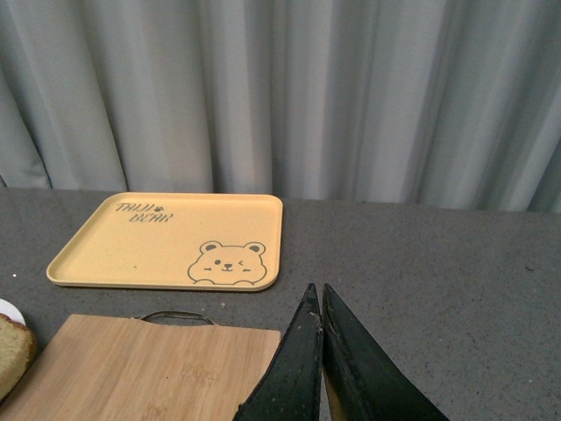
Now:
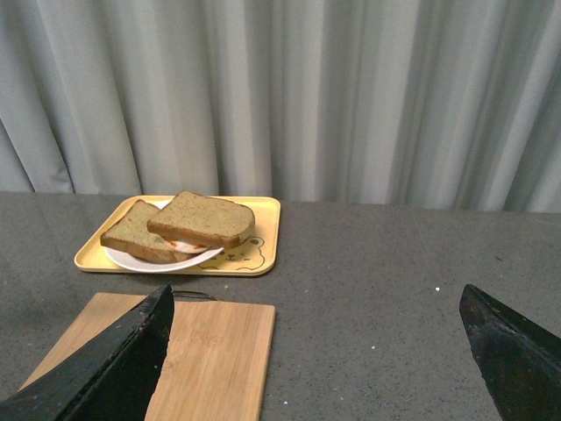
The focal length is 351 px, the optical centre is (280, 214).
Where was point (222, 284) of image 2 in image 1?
[218, 301]
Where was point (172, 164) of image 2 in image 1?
[160, 158]
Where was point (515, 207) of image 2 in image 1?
[540, 207]
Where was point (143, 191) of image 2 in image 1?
[128, 186]
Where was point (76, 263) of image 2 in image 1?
[49, 276]
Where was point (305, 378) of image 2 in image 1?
out of view
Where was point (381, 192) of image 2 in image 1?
[393, 190]
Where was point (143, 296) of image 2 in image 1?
[126, 319]
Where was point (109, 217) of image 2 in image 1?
[88, 219]
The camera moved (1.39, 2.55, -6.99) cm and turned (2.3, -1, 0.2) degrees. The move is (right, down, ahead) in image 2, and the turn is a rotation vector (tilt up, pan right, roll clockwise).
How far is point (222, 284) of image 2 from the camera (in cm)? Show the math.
Match in image 1: (218, 301)
Lens distortion: small
Without the rotation = (218, 301) rotated by (-2.3, 1, -0.2) degrees = (224, 316)
Parallax in y = 316 - 284 = 32 px
Pixels from centre = 316 - 214 = 102 px
Depth = (focal length * move down - pixels from centre * move ahead) / parallax = (351 * 2.55 - 102 * (-6.99)) / 32 = (895.05 - (-712.98)) / 32 = 1608.03 / 32 = 50.3 cm
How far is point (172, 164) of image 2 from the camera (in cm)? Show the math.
Match in image 1: (160, 158)
Lens distortion: small
Without the rotation = (160, 158) rotated by (-2.3, 1, -0.2) degrees = (167, 173)
Parallax in y = 173 - 164 = 9 px, too small to triangulate
Depth: about 68.3 cm
